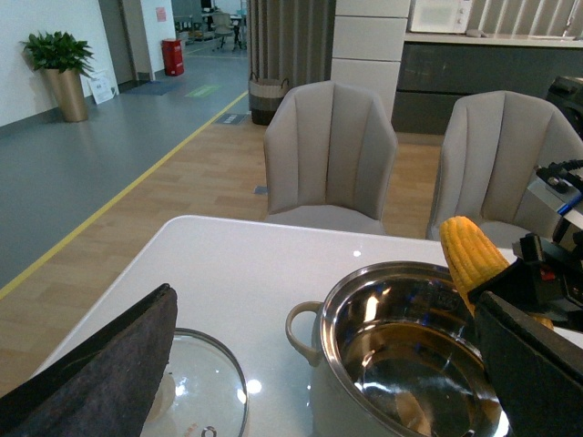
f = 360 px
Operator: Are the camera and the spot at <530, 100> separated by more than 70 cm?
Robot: yes
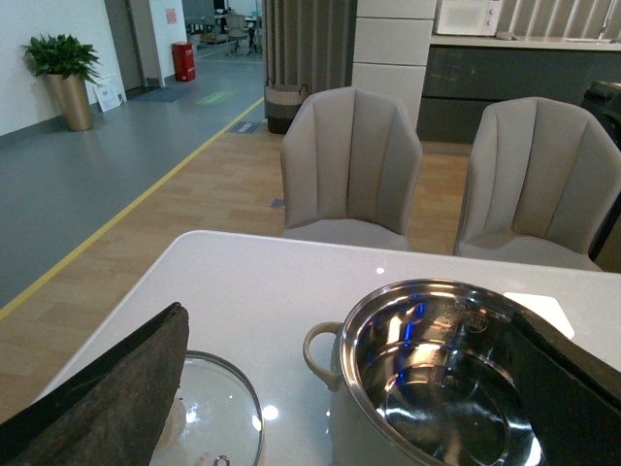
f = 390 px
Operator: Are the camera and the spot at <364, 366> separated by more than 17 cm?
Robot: yes
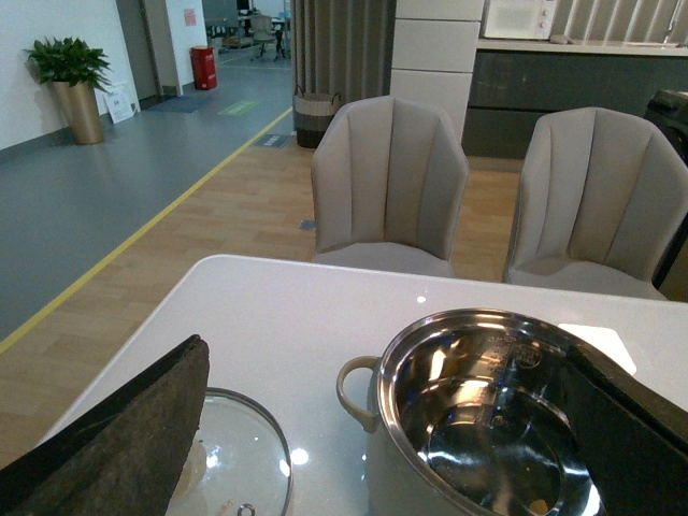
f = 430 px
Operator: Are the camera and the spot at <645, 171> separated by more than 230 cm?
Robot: no
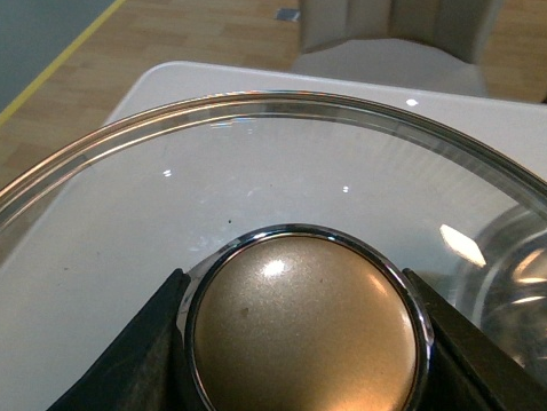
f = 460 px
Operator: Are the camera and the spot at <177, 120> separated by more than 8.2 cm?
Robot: yes
